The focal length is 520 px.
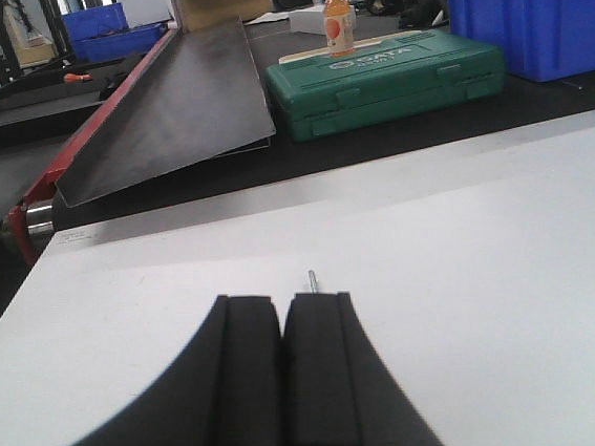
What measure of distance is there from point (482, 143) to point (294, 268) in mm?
377

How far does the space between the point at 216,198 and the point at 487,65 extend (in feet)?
1.49

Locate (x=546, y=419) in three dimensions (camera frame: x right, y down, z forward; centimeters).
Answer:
(15.6, 12.3, 34.0)

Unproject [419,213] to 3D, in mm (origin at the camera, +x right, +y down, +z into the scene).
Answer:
(142, -11, 609)

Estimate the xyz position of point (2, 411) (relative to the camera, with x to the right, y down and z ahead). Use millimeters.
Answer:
(-247, 158, 437)

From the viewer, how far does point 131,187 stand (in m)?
0.81

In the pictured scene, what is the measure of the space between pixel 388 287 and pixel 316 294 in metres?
0.39

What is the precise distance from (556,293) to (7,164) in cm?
140.6

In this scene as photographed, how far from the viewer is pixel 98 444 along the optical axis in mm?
71

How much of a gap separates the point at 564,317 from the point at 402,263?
15.1cm

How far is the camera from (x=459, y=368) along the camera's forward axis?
39.0 centimetres

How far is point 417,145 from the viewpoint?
784 mm

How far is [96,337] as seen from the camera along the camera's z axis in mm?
507

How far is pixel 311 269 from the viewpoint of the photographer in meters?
0.55

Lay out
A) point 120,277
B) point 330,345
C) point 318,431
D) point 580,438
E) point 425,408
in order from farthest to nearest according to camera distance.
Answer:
point 120,277 > point 425,408 > point 580,438 > point 330,345 > point 318,431

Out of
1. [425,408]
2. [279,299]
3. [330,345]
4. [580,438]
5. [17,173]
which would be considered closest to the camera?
[330,345]

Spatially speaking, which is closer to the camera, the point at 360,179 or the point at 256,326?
the point at 256,326

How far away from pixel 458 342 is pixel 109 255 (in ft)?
1.45

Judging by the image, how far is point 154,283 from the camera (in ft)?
1.89

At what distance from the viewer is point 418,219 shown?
0.60 metres

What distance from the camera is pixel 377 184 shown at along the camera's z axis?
70.1cm

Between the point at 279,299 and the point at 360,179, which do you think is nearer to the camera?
the point at 279,299

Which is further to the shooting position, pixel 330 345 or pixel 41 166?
pixel 41 166
